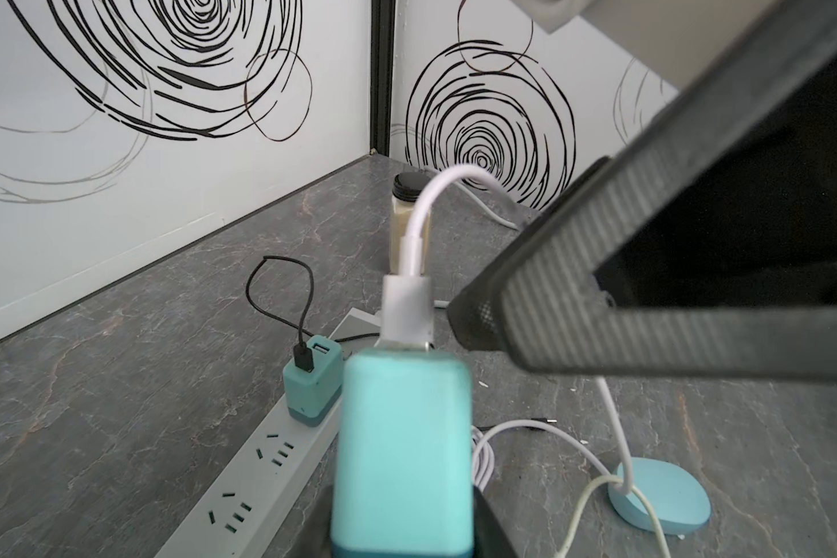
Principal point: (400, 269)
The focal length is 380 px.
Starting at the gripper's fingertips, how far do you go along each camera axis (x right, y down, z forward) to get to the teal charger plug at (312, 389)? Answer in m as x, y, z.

(-0.056, 0.017, 0.153)

